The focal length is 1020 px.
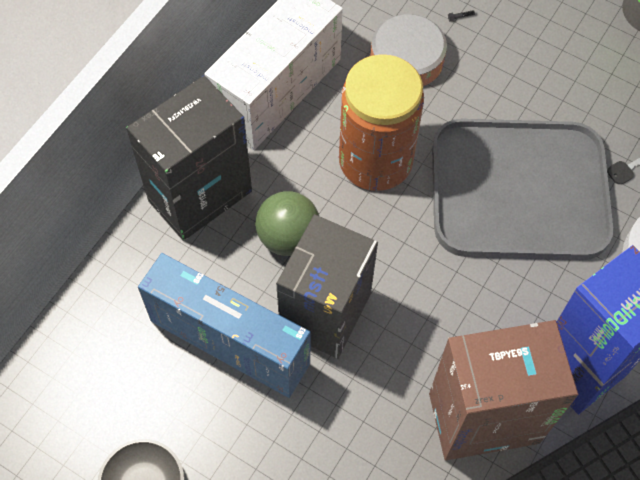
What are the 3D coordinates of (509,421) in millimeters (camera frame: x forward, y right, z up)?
(888, 164, -157)

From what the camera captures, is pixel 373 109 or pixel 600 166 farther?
pixel 600 166

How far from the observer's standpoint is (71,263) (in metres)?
1.108

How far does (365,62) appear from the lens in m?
1.008

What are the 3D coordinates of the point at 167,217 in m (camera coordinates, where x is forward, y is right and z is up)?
(1.071, -0.159, 0.023)

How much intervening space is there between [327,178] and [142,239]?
209 millimetres

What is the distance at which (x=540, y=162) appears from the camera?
1.125m

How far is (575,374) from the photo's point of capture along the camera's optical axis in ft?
3.130

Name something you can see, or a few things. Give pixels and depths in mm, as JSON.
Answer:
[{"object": "can", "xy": [412, 43], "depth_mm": 1154}, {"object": "jar", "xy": [380, 121], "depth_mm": 987}]

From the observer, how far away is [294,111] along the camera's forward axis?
1154mm

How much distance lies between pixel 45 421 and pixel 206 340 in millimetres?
176

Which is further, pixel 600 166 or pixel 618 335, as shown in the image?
pixel 600 166

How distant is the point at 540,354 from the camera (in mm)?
863

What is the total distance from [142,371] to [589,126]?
0.559 metres

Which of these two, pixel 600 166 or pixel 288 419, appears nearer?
pixel 288 419

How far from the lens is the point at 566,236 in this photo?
1085 mm

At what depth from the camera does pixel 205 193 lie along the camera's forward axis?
1036 millimetres

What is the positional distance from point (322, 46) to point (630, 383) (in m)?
0.478
